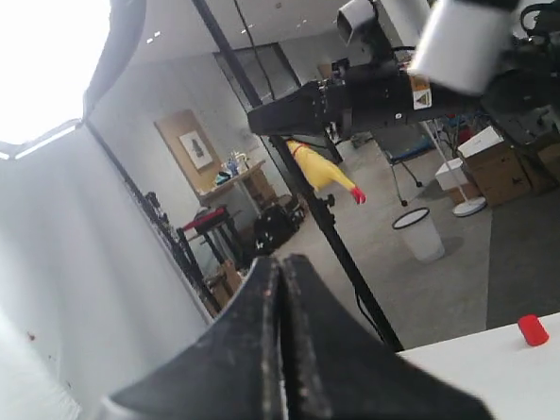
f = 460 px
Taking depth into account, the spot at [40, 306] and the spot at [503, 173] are 10 ft apart.
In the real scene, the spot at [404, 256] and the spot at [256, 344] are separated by 11 ft, point to point.
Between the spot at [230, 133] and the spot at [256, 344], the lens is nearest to the spot at [256, 344].
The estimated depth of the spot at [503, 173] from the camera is 10 ft.
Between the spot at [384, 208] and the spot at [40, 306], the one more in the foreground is the spot at [40, 306].
